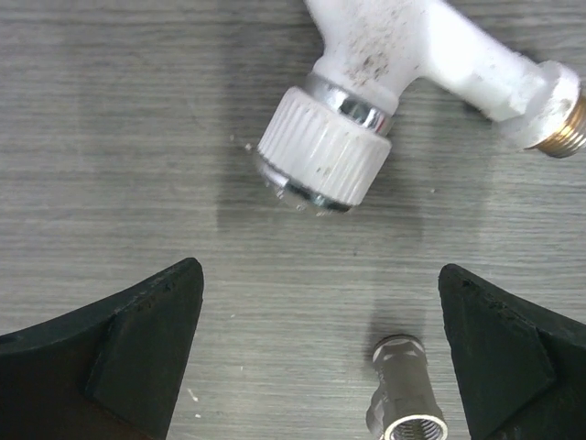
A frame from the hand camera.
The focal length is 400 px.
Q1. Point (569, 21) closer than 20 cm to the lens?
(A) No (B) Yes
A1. B

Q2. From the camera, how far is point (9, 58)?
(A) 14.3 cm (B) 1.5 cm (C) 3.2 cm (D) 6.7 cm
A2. A

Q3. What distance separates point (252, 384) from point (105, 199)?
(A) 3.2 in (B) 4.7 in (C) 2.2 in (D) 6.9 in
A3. B

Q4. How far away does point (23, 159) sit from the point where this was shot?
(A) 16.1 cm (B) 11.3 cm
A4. A

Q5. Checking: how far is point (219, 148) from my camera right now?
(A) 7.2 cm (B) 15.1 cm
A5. B

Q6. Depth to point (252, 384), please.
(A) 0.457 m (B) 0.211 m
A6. B

